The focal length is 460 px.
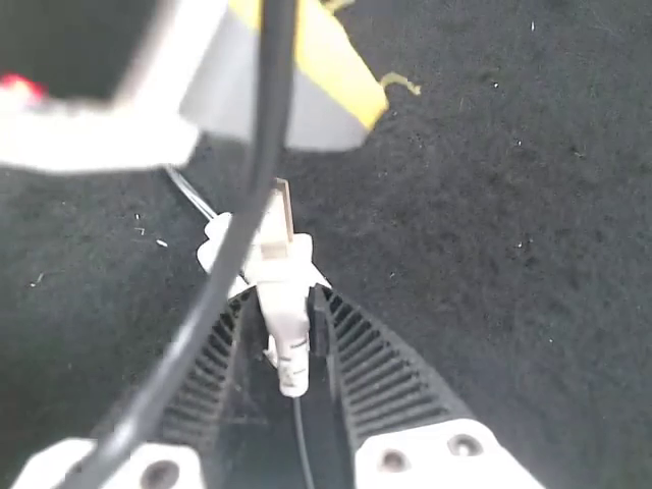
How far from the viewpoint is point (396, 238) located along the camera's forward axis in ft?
0.594

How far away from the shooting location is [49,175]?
17.5 cm

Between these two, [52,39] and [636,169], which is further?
[636,169]

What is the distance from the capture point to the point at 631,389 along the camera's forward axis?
17.3 centimetres

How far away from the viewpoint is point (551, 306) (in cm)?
17.9

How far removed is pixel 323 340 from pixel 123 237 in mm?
96

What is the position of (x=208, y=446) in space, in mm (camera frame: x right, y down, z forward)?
(-19, 35, 77)

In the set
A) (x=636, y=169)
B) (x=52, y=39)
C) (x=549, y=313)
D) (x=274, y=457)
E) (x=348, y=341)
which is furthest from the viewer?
(x=636, y=169)

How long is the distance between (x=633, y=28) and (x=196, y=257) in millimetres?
228

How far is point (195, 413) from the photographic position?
84 mm

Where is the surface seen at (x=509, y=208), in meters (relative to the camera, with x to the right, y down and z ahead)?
(0.077, -0.012, 0.189)

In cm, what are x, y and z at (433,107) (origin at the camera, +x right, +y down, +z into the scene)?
(4.8, -5.5, 19.7)

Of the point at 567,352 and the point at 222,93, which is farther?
the point at 567,352

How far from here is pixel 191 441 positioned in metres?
0.078

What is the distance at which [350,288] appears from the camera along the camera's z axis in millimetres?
174

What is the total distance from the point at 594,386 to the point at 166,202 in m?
0.174

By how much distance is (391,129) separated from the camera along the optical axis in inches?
7.58

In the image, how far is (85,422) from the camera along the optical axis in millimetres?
154

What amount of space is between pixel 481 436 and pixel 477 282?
0.355 ft

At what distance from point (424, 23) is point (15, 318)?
201 millimetres

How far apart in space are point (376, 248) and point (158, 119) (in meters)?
0.124

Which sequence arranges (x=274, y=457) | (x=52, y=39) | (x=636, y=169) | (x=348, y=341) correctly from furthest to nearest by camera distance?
(x=636, y=169) → (x=274, y=457) → (x=348, y=341) → (x=52, y=39)

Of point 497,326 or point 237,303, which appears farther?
point 497,326
